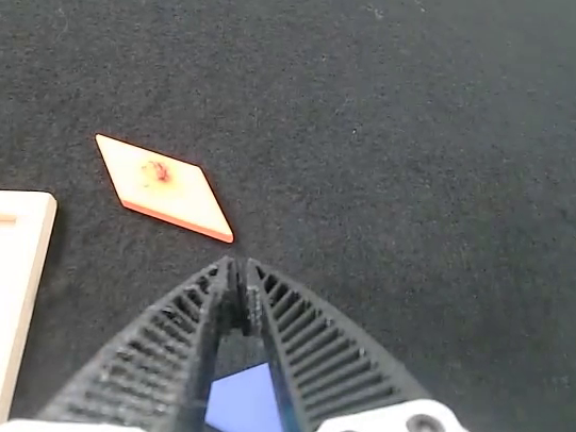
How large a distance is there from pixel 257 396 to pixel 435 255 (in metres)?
0.093

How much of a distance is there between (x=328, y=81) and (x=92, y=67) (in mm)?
117

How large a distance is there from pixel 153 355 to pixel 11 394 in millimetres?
101

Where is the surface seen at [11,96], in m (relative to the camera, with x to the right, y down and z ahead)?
(-0.128, -0.056, 0.222)

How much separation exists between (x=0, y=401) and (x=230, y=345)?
7.7cm

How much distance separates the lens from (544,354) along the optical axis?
0.616 ft

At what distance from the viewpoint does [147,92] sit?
0.231 metres

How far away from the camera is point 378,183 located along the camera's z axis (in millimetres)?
218

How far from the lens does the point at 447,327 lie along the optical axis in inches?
7.47

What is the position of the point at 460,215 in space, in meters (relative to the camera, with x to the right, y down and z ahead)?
(0.076, 0.000, 0.214)

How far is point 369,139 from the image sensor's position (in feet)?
0.753

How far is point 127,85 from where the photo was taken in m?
0.231

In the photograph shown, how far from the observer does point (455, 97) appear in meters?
0.247

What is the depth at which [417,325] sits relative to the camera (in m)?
0.189

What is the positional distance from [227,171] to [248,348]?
0.078 m

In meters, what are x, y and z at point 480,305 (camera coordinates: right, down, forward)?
(0.077, 0.036, 0.195)

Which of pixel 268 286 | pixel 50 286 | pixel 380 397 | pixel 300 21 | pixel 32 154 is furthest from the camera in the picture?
pixel 300 21

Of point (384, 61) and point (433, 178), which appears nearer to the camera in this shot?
point (433, 178)

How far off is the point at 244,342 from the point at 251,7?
18.3 centimetres

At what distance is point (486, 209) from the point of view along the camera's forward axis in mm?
217

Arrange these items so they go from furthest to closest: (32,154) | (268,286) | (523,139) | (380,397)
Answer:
(523,139), (32,154), (268,286), (380,397)

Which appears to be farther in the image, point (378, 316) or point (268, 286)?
point (378, 316)

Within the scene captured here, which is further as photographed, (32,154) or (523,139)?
(523,139)
